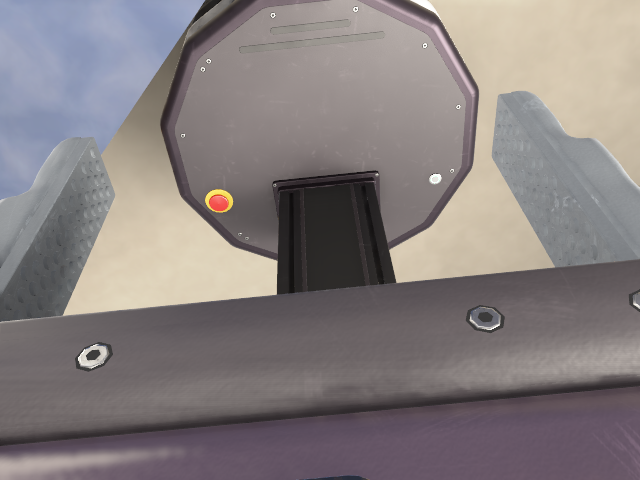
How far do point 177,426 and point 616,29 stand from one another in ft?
4.120

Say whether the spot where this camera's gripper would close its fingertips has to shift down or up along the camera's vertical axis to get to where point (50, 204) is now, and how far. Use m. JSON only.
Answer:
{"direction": "down", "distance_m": 0.019}

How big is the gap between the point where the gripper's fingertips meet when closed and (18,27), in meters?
0.259

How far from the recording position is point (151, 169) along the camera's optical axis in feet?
4.040

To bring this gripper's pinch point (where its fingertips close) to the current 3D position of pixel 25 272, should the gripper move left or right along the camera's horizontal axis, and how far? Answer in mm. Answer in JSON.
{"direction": "left", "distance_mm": 53}

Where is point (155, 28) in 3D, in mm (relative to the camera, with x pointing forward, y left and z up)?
(334, 97, 125)

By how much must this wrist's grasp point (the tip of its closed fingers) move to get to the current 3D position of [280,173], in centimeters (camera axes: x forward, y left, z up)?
(78.9, 6.0, 8.5)

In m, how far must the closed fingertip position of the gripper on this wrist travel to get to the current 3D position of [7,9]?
0.260

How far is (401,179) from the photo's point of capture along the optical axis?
96.9cm

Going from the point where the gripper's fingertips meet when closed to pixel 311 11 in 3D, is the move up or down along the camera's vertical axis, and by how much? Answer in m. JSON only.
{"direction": "up", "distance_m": 0.294}

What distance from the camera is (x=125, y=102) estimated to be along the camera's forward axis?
0.361 metres

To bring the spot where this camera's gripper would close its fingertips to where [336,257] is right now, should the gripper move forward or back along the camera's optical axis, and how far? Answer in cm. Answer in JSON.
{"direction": "forward", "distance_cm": 63.8}

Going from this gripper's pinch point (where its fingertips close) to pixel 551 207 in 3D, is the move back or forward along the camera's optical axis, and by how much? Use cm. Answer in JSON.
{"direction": "back", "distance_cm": 3.7}

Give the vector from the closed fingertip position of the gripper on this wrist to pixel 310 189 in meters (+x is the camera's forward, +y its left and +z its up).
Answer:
(0.785, 0.010, 0.058)

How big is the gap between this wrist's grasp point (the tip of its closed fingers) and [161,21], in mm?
217

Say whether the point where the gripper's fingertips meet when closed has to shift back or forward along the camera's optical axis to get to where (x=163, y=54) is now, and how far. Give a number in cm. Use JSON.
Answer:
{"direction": "forward", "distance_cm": 18.2}

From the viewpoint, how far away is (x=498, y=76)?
3.732ft

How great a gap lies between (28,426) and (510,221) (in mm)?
1387

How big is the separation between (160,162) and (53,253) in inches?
45.03

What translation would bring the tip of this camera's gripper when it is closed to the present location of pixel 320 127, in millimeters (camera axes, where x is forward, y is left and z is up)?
(741, -7, 153)
